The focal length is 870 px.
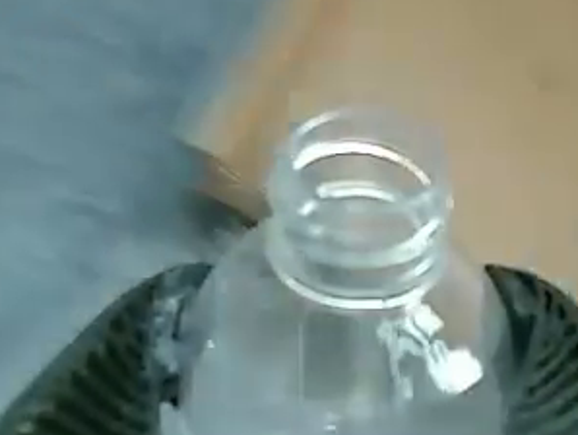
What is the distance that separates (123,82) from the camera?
291mm

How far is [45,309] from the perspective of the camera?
27.6 cm

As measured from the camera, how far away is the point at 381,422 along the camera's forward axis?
0.345ft

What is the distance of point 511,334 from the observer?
111mm

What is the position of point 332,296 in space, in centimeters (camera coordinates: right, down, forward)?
(0.5, 0.9, 9.8)

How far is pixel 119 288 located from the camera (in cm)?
27.8

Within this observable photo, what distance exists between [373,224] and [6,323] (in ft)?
0.668

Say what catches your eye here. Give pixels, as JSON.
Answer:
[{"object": "clear bottle", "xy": [355, 241]}]

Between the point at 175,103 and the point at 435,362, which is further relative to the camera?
the point at 175,103

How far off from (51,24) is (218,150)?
3.48 inches

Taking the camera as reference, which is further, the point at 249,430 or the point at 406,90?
the point at 406,90

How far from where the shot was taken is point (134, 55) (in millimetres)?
293

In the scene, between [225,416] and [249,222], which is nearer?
[225,416]

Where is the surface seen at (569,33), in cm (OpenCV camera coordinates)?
(9.8, -6.4, 29.6)

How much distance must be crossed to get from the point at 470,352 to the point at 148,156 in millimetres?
197

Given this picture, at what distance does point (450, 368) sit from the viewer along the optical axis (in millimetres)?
104

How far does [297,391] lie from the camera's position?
105 mm
